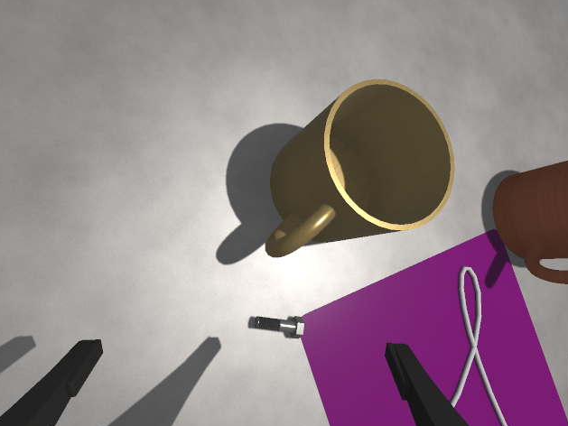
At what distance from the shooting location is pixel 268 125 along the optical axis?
264 millimetres

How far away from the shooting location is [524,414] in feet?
1.015

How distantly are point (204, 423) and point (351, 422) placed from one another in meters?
0.103

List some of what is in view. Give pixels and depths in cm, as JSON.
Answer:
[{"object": "mug", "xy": [370, 163], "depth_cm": 27.6}, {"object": "bolt", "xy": [282, 325], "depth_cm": 23.4}]

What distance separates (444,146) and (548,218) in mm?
145

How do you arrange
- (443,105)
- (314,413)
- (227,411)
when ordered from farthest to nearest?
(443,105) > (314,413) > (227,411)

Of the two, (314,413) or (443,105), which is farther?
(443,105)

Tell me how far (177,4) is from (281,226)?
0.572 ft

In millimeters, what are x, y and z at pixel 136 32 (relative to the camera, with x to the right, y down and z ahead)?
(-99, -122, 239)

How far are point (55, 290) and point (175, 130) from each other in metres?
0.120

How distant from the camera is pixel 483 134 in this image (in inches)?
13.58

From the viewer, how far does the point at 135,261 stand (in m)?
0.217

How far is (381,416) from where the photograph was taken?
261 millimetres

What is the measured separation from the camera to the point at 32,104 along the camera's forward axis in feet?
0.687

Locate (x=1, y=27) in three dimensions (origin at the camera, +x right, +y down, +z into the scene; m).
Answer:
(-0.168, -0.110, 0.210)

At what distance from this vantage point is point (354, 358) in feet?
0.853

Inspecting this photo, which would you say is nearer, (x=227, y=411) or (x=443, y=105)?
(x=227, y=411)

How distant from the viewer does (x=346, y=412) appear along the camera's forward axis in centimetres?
25.1
